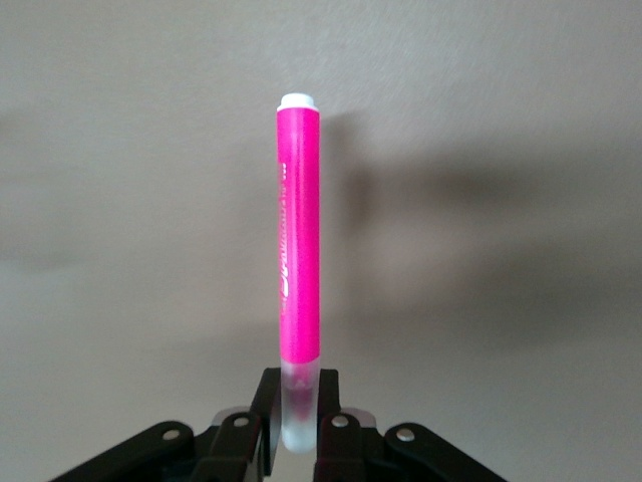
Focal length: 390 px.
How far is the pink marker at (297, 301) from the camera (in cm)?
14.0
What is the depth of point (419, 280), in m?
0.195
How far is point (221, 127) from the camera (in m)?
0.192
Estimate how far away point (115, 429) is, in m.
0.275
